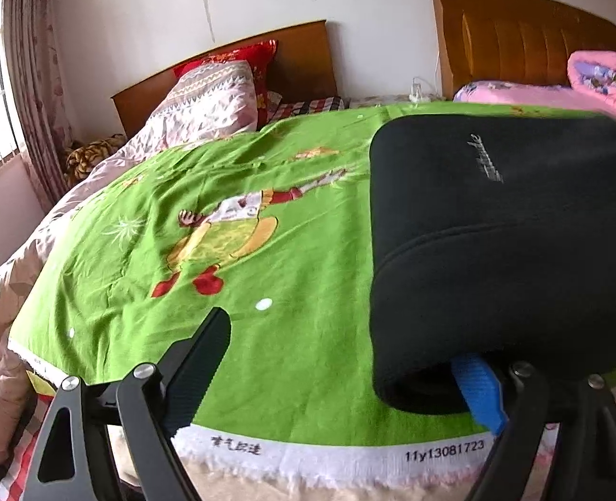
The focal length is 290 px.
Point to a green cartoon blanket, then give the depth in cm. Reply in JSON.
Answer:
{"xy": [240, 225], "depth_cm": 25.4}

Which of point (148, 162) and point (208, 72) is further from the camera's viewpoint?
point (208, 72)

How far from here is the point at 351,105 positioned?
54.74 inches

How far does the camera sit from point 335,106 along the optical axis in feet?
4.231

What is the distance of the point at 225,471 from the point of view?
9.8 cm

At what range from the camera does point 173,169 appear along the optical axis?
14.86 inches

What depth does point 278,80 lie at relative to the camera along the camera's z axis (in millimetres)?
1423

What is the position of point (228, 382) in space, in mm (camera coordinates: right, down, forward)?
(-42, 68, 136)

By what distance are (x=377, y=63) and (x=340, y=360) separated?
1662 millimetres

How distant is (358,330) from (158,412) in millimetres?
106

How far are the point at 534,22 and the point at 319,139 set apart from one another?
5.667ft

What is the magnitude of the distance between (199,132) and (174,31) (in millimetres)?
970

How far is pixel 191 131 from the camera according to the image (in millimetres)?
1078

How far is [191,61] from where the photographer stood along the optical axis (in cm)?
135.2

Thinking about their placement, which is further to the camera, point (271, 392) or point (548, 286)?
point (271, 392)

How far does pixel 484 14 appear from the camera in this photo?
37.21 inches

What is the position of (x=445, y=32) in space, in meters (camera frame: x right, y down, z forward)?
(0.692, -1.134, 1.085)

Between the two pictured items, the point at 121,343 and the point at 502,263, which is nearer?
the point at 502,263
